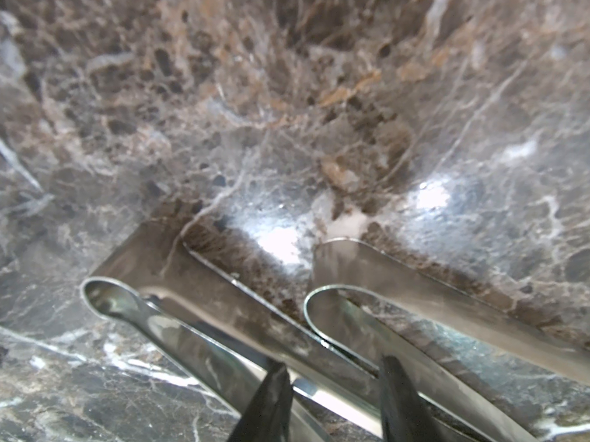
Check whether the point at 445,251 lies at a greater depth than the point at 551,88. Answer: Yep.
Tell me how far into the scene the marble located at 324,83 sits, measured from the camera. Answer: Approximately 72 mm.
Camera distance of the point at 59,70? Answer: Approximately 82 mm.
